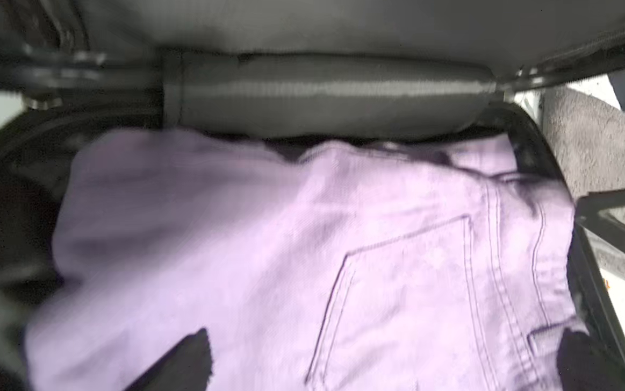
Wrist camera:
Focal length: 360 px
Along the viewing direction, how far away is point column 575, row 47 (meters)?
about 0.212 meters

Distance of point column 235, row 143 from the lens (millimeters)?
about 200 millimeters

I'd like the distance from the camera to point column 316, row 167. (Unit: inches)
about 8.5 inches

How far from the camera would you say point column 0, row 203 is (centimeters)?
about 15.7 centimeters

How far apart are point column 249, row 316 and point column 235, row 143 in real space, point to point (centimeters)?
about 8.7 centimeters

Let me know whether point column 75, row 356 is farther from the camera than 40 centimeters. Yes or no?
no

